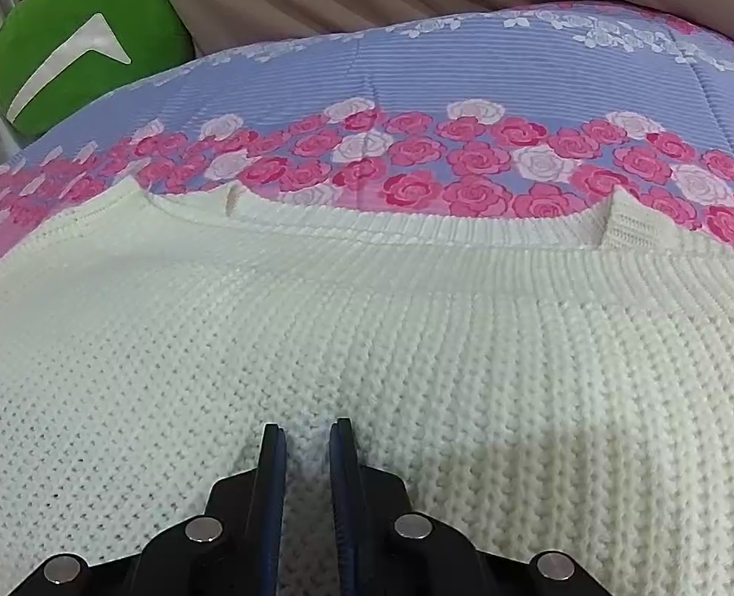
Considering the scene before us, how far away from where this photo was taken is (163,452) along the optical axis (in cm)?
12.0

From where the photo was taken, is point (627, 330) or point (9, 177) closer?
point (627, 330)

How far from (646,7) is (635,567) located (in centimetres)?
45.3

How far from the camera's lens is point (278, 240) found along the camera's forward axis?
0.620 ft

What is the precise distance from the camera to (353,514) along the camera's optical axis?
3.19 inches

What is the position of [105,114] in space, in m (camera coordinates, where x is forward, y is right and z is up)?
(0.414, -0.272, 0.204)

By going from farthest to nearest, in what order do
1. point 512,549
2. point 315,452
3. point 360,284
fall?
1. point 360,284
2. point 315,452
3. point 512,549

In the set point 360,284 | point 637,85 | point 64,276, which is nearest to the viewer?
point 360,284

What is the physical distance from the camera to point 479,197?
195mm

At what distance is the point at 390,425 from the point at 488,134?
0.17m

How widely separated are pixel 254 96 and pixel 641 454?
332 mm

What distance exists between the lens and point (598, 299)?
0.439ft

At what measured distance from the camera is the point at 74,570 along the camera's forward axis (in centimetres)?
5.5

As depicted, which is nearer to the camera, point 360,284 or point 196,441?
point 196,441

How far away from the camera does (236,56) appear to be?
384 millimetres

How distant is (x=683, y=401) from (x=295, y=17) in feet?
1.79

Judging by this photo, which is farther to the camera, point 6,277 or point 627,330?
point 6,277

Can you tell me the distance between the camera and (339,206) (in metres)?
0.21

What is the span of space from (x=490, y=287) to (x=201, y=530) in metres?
0.11

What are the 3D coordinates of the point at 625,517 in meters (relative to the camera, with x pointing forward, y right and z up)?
(0.087, 0.062, -0.049)

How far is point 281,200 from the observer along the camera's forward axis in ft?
0.75

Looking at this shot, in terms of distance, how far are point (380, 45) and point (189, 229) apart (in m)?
0.22

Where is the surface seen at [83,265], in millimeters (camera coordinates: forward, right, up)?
(189, -132, 17)
